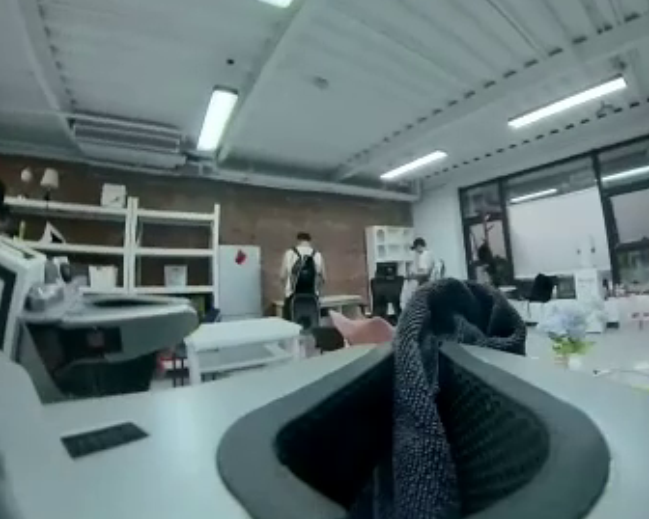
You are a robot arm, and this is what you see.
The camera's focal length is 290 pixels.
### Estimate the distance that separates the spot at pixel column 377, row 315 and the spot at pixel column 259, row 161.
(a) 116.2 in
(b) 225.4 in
a

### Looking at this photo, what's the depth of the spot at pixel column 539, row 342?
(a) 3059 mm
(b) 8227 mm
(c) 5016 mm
a

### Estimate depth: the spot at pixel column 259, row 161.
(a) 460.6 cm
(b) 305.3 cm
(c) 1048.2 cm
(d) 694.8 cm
a

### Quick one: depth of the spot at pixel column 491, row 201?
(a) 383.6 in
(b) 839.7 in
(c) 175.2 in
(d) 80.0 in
c

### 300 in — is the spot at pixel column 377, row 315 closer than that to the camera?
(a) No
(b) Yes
b

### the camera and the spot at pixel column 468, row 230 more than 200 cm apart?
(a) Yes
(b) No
a

